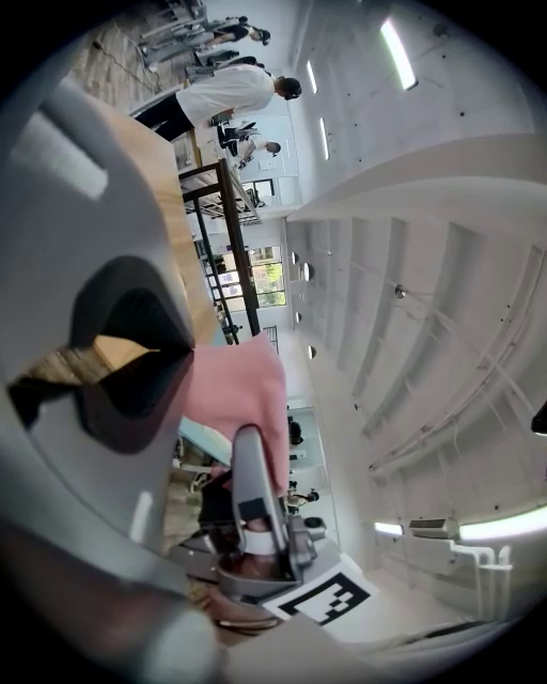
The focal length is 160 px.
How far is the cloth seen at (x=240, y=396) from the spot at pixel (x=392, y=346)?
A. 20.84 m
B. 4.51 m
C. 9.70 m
B
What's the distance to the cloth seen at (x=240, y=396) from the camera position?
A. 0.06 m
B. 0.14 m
B
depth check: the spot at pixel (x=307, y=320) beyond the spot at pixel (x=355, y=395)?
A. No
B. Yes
B
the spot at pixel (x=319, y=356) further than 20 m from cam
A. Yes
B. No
B
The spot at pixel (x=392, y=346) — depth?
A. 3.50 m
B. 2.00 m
A
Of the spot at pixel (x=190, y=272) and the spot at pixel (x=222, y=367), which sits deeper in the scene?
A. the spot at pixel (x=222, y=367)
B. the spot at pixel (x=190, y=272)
B
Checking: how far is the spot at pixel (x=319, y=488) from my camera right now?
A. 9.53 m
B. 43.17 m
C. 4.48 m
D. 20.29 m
C
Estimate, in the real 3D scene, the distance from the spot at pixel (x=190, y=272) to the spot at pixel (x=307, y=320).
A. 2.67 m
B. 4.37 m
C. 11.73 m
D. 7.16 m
D
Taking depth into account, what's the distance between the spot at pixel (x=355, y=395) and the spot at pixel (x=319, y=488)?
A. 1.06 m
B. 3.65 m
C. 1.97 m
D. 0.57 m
B
